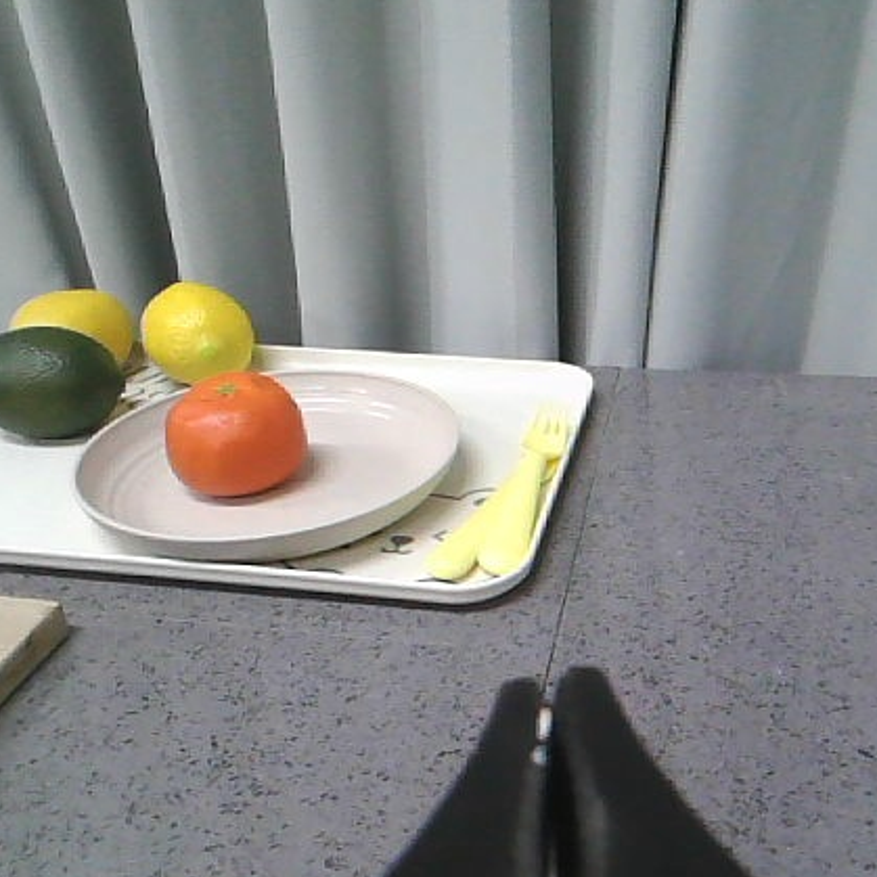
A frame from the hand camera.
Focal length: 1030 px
Query: For the orange at (233, 430), is its width over 3.6 cm? Answer yes or no.
Result: Yes.
Query: How far away from the viewer does the dark green fruit at (38, 379) sit? No need to be exact. Answer in a sentence.
Result: The depth is 58 cm.
Query: For this image, determine the depth of the orange at (233, 430). No need to be exact. Tell me briefly.
Result: About 51 cm.
